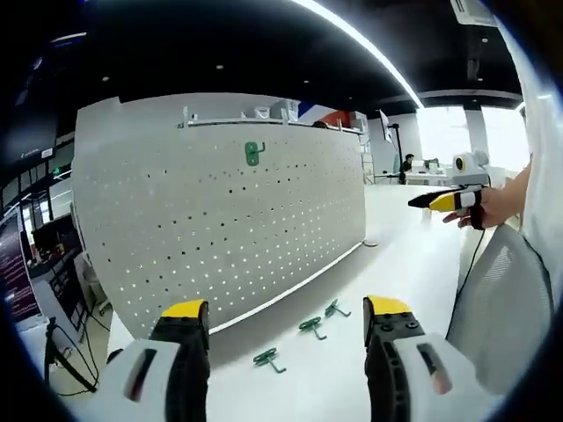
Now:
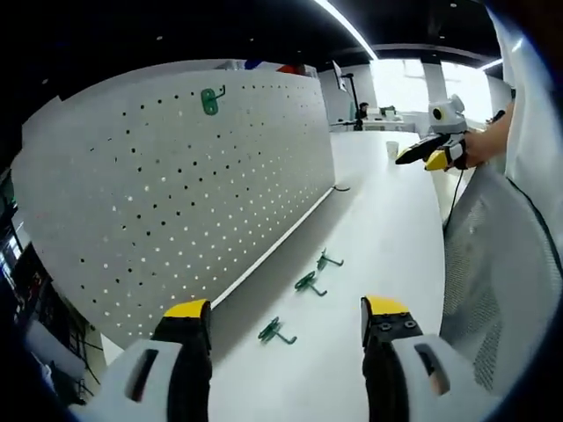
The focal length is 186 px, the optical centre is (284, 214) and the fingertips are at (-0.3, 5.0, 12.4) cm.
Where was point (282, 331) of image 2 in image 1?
[276, 361]
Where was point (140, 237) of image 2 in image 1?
[175, 254]
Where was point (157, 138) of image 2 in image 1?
[203, 179]
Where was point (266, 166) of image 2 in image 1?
[297, 216]
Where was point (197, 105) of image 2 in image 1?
[241, 155]
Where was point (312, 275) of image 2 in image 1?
[318, 320]
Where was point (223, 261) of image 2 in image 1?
[242, 291]
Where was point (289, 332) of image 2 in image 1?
[282, 364]
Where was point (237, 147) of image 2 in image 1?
[273, 195]
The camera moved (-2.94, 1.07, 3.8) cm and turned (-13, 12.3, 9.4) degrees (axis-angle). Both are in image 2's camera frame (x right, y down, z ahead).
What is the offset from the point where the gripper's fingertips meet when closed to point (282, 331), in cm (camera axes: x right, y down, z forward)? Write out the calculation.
In image 1: (276, 361)
Lens distortion: too large to triangulate
Depth ~ 23.2 cm
Right of the camera ~ -0.2 cm
Down from the camera ~ 16.9 cm
From the fingertips = (right, down, depth) - fingertips = (-0.2, 16.9, 23.2) - (-0.3, 5.0, 12.4) = (0.1, 11.9, 10.8) cm
Between the fingers? no
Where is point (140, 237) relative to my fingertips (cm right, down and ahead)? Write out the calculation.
In image 1: (175, 254)
Lens distortion: too large to triangulate
Depth ~ 18.1 cm
Right of the camera ~ -18.1 cm
Down from the camera ~ 2.9 cm
From the fingertips = (right, down, depth) - fingertips = (-18.1, 2.9, 18.1) - (-0.3, 5.0, 12.4) = (-17.8, -2.1, 5.7) cm
Between the fingers? no
